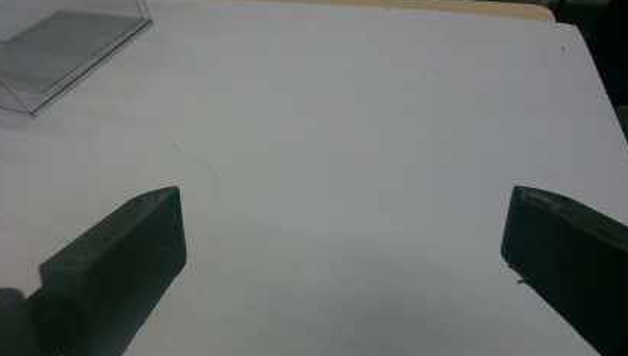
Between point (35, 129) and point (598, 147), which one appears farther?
point (35, 129)

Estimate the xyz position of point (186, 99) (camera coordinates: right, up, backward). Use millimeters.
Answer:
(-119, 74, -306)

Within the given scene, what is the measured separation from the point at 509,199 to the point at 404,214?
2.79 inches

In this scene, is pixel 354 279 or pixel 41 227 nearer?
pixel 354 279

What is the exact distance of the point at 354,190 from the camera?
0.228 m

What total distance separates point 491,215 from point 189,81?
289 millimetres

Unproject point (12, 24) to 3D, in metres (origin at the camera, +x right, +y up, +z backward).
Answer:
(-0.292, 0.148, -0.315)

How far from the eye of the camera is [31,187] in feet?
0.808

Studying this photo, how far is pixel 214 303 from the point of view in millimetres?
183

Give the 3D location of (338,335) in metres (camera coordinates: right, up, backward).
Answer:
(0.012, -0.081, -0.169)

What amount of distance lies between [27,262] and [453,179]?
0.284 meters

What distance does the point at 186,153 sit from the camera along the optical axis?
26.0 cm

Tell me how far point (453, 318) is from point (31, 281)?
0.246 meters

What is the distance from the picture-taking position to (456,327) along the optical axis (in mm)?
169

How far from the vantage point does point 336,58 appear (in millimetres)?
334

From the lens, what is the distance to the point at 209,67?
33.9cm

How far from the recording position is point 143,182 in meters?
0.243

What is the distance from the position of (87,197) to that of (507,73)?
36.9 cm

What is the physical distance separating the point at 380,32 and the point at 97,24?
32.2cm

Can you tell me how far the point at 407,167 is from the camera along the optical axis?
0.239 metres

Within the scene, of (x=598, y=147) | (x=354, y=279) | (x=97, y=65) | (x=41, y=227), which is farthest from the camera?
(x=97, y=65)

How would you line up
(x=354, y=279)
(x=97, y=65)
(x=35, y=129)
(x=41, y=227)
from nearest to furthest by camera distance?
1. (x=354, y=279)
2. (x=41, y=227)
3. (x=35, y=129)
4. (x=97, y=65)

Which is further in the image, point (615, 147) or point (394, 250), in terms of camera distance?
point (615, 147)
